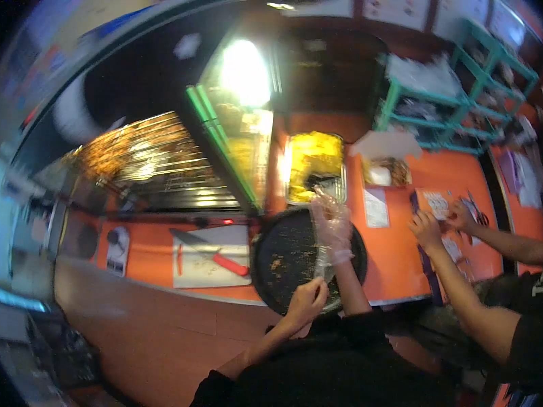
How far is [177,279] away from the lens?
0.675 m

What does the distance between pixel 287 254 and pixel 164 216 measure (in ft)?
1.562

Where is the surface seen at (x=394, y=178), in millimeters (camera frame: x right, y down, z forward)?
(441, -93, 653)

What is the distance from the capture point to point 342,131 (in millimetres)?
1048

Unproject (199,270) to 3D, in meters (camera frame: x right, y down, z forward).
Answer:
(-0.252, 0.231, 0.667)

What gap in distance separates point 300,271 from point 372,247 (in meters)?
0.256

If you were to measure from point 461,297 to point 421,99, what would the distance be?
617mm

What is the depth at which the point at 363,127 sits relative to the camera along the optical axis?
1.151m

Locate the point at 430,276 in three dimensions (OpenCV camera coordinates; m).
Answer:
(0.507, 0.229, 0.492)

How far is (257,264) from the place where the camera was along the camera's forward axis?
1.992ft

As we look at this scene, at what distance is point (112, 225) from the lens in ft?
2.564

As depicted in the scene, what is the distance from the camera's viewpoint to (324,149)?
709 millimetres

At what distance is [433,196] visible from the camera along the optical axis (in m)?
0.571

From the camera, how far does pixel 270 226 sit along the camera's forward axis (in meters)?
0.651

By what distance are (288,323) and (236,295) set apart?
0.816ft

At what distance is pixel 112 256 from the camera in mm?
724

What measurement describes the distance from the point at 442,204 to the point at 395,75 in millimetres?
467

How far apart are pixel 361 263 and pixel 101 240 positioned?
113.3 centimetres
